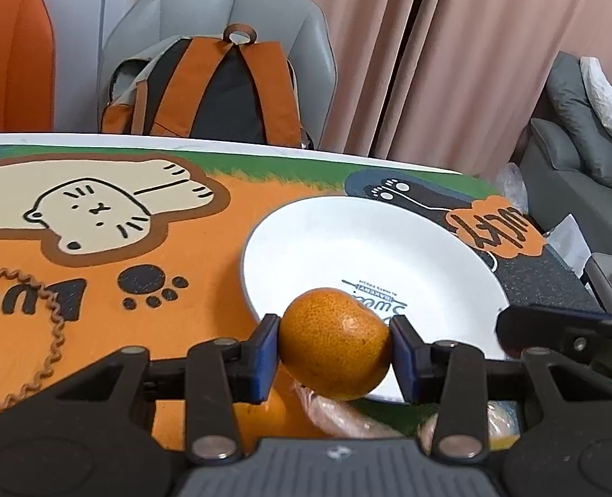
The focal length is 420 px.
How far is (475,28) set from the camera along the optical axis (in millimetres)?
1459

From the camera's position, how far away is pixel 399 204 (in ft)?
1.534

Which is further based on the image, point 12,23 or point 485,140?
point 485,140

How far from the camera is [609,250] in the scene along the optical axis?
1.365 metres

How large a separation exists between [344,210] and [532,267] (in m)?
0.236

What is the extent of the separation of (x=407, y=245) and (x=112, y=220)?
0.264 m

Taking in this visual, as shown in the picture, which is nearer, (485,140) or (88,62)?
(88,62)

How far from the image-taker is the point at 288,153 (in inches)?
19.99

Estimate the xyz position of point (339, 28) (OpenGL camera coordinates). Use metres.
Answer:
(0.115, 0.815, -1.406)

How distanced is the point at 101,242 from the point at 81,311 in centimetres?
7.4

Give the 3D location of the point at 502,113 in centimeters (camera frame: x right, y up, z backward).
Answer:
(94.3, 64.8, -179.2)

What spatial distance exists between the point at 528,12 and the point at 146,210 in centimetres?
185.9

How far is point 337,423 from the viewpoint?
20.7 centimetres

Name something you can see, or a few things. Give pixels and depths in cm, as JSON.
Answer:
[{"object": "white plate", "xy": [342, 255], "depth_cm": 35.4}, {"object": "table mat", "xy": [65, 298], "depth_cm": 26.8}, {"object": "grey sofa", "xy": [596, 142], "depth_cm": 162.7}]

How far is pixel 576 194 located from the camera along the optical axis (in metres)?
1.566

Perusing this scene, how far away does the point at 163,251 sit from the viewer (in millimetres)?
329

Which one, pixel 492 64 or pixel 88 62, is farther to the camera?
pixel 492 64

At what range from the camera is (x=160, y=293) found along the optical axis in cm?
29.6
